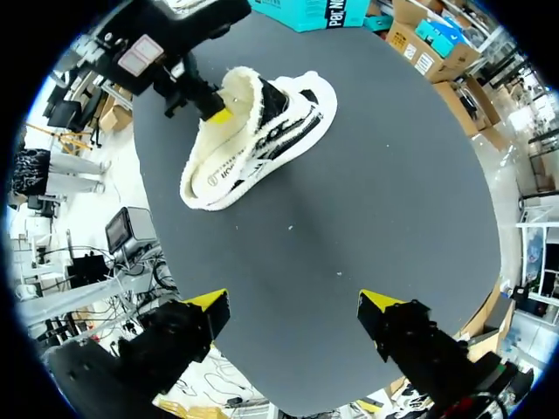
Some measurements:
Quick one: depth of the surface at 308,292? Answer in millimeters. 249 mm
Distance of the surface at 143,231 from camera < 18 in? no
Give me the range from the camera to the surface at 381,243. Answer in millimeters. 249 mm
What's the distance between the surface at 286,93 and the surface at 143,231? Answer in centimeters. 106.5 cm
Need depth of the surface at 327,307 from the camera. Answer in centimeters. 24.8 cm
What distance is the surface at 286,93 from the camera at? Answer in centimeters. 17.1 cm
